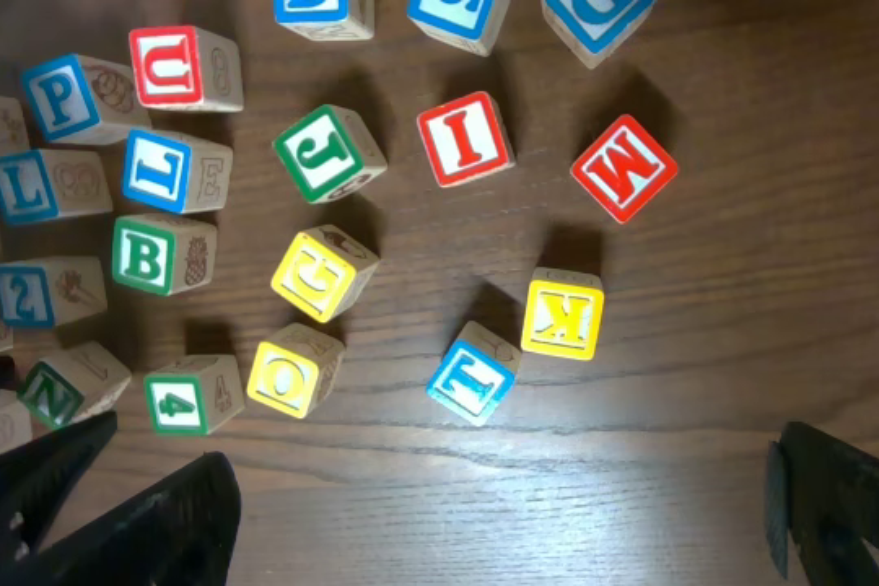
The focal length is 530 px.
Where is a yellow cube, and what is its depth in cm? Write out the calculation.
Position in the image: (297, 360)
Opposite edges: (280, 410), (309, 327)
Apparent size = sqrt((309 - 280)^2 + (410 - 327)^2) = 88 px
Real size ≈ 4.1 cm
Distance from the camera = focal length * real size / apparent size = 530 * 4.1 / 88 = 24.7 cm
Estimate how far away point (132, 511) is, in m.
0.07
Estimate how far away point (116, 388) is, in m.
0.28
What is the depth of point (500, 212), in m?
0.24
